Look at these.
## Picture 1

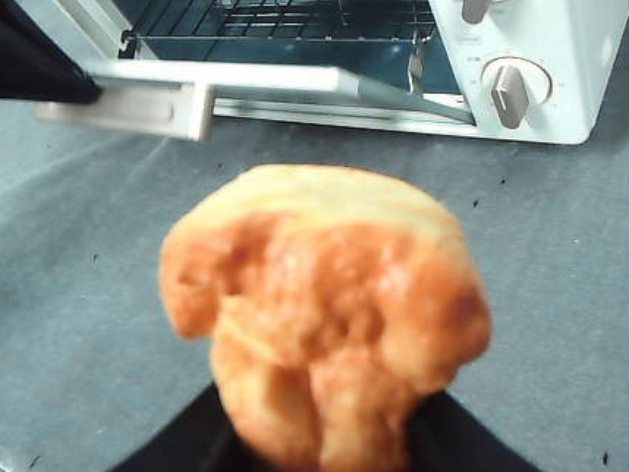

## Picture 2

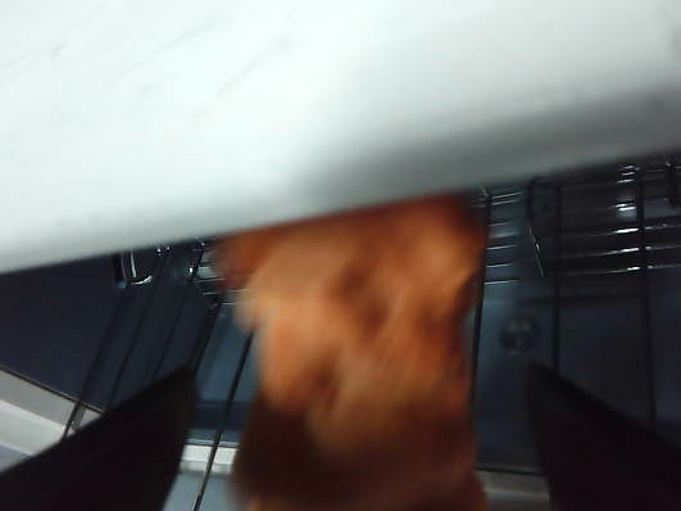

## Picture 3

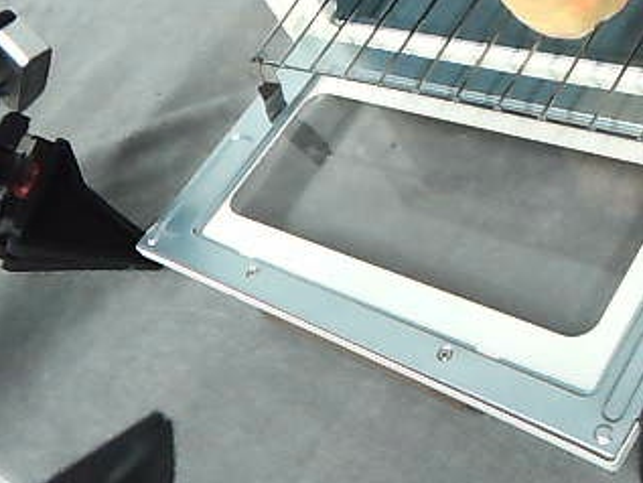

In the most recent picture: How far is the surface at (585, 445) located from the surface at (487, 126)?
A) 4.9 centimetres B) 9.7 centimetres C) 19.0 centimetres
C) 19.0 centimetres
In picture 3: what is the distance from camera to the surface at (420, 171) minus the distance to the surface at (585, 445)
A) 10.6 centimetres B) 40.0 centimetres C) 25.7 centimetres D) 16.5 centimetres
D) 16.5 centimetres
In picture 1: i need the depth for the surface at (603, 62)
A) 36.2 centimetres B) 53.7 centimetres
A) 36.2 centimetres
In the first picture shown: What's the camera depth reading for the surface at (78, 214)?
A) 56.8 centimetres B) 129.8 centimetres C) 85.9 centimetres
A) 56.8 centimetres
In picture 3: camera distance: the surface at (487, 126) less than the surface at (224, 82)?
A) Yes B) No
A) Yes
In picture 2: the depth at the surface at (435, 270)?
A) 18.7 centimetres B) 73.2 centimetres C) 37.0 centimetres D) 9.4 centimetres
D) 9.4 centimetres
